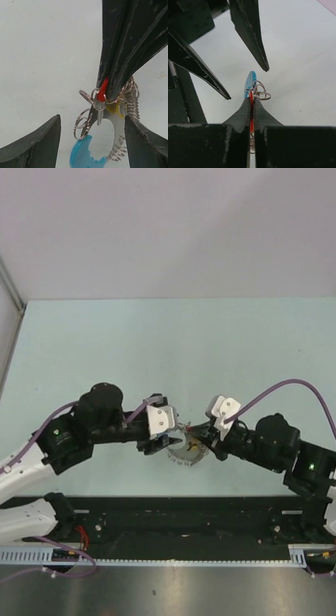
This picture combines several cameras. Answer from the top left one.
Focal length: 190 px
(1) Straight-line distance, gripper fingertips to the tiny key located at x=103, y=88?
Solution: roughly 2.6 centimeters
